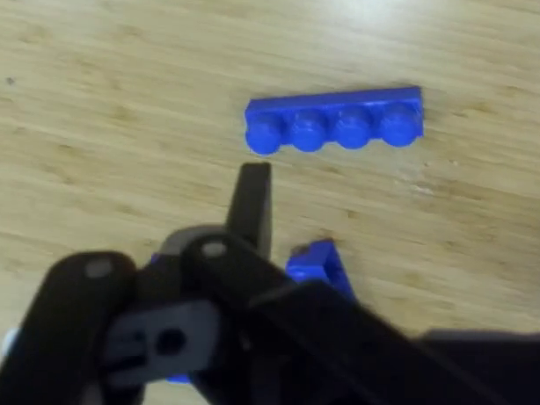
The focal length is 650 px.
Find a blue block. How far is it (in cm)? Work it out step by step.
Pixel: (344, 117)
Opposite edges: (247, 128), (422, 115)
Size in the image = sqrt((422 - 247)**2 + (128 - 115)**2) = 175 px
True size ~ 12.2 cm
Depth = focal length * true size / size in the image = 650 * 12.2 / 175 = 45.3 cm
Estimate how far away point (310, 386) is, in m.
0.093
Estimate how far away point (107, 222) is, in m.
0.563
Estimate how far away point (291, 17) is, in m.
0.445
